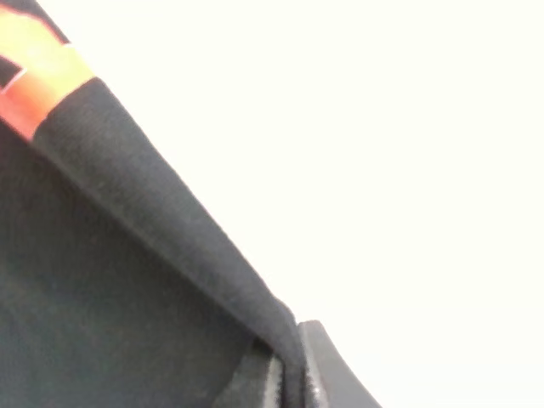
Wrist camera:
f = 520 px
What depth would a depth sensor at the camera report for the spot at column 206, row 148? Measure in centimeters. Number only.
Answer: 39.2
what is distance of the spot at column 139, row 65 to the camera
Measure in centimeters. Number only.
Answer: 36.2
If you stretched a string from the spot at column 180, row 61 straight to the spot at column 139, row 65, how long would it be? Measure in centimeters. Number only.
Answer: 3.3
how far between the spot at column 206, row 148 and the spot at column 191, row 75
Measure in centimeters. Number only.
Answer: 5.5
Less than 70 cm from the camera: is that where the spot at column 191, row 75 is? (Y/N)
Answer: Y
